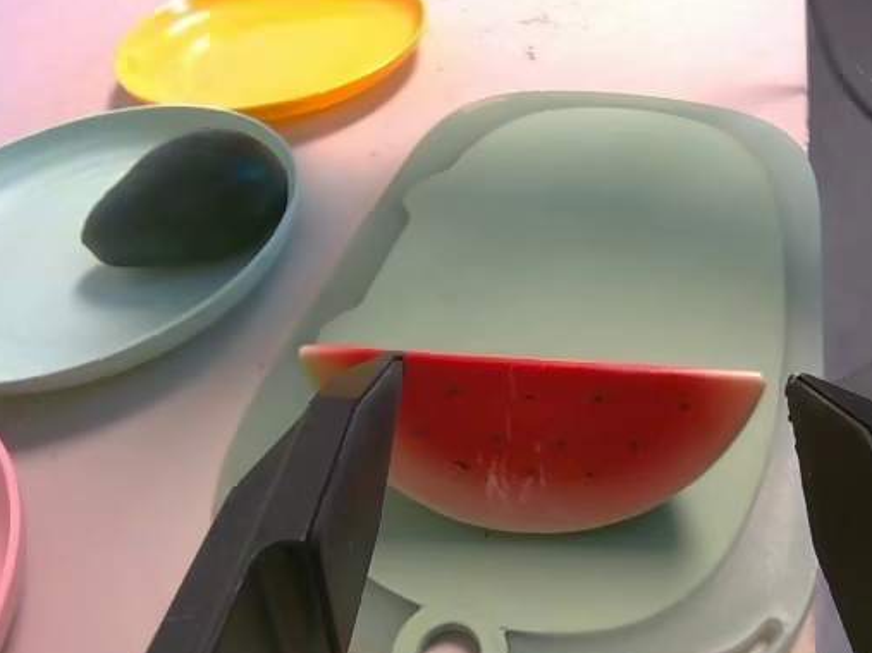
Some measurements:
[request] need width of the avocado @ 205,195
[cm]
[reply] Looks like 5.5 centimetres.
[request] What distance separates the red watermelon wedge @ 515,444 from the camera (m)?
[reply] Estimated at 0.195 metres.
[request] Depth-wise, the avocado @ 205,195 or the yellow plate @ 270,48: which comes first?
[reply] I'd say the avocado.
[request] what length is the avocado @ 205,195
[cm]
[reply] That's around 9.1 centimetres.
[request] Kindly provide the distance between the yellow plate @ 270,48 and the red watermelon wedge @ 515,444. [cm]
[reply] approx 39.0 centimetres
